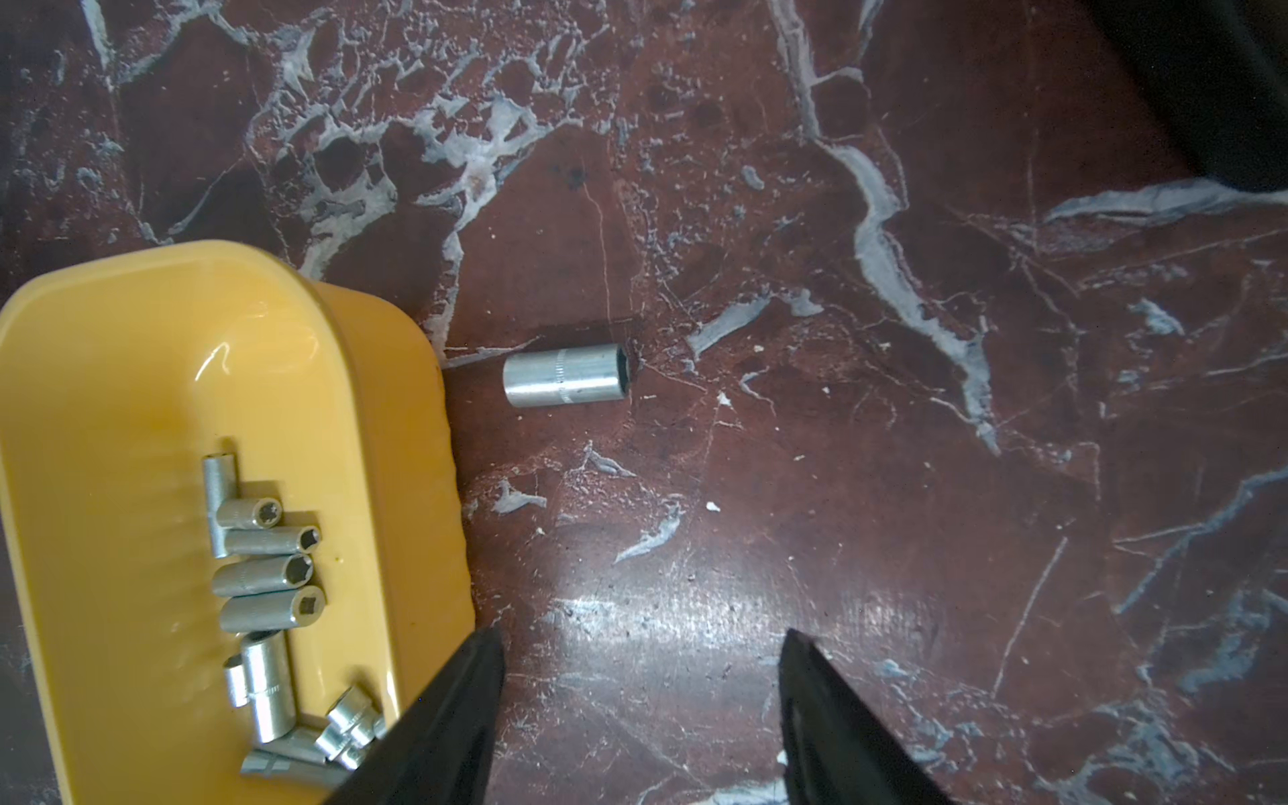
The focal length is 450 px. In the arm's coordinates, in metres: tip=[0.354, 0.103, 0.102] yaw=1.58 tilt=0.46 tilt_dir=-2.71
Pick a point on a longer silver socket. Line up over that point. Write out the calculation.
Longer silver socket: at (565, 376)
Where the gripper would land: (681, 517)
Offset right in the picture: about -0.041 m
Offset up in the picture: about 0.054 m
Picture right, in the arm's axes = (cos(yaw), sin(yaw)) = (cos(1.58), sin(1.58)) = (-0.009, 1.000)
Picture up, in the arm's axes = (-sin(yaw), cos(yaw)) = (-1.000, -0.009)
Move = offset right * picture right + offset up * picture up = -0.041 * (-0.009, 1.000) + 0.054 * (-1.000, -0.009) = (-0.054, -0.041) m
Target = tip + move = (0.354, 0.103) + (-0.054, -0.041) = (0.300, 0.062) m
Distance to move = sqrt((-0.054)^2 + (-0.041)^2) = 0.068 m
Already lined up (within 0.02 m)? 0.068 >= 0.02, so no
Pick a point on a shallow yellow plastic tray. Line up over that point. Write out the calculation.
Shallow yellow plastic tray: at (176, 353)
Where the gripper would land: (681, 517)
Offset right in the picture: about -0.244 m
Offset up in the picture: about 0.062 m
Picture right, in the arm's axes = (cos(yaw), sin(yaw)) = (cos(1.58), sin(1.58)) = (-0.009, 1.000)
Picture up, in the arm's axes = (-sin(yaw), cos(yaw)) = (-1.000, -0.009)
Move = offset right * picture right + offset up * picture up = -0.244 * (-0.009, 1.000) + 0.062 * (-1.000, -0.009) = (-0.060, -0.245) m
Target = tip + move = (0.354, 0.103) + (-0.060, -0.245) = (0.294, -0.142) m
Distance to move = sqrt((-0.060)^2 + (-0.245)^2) = 0.252 m
Already lined up (within 0.02 m)? 0.252 >= 0.02, so no
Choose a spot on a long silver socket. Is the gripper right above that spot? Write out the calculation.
Long silver socket: at (270, 610)
Where the gripper would land: (681, 517)
Offset right in the picture: about -0.191 m
Offset up in the picture: about -0.050 m
Picture right, in the arm's axes = (cos(yaw), sin(yaw)) = (cos(1.58), sin(1.58)) = (-0.009, 1.000)
Picture up, in the arm's axes = (-sin(yaw), cos(yaw)) = (-1.000, -0.009)
Move = offset right * picture right + offset up * picture up = -0.191 * (-0.009, 1.000) + (-0.050) * (-1.000, -0.009) = (0.052, -0.191) m
Target = tip + move = (0.354, 0.103) + (0.052, -0.191) = (0.406, -0.088) m
Distance to move = sqrt(0.052^2 + (-0.191)^2) = 0.198 m
Lined up (within 0.02 m)? 0.198 >= 0.02, so no
